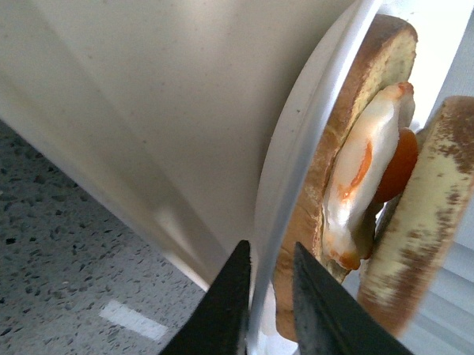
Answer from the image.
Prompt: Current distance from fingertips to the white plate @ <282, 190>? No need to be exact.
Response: 3cm.

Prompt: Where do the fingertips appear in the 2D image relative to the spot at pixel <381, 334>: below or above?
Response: Above.

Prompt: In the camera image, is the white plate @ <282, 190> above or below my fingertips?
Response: Above.

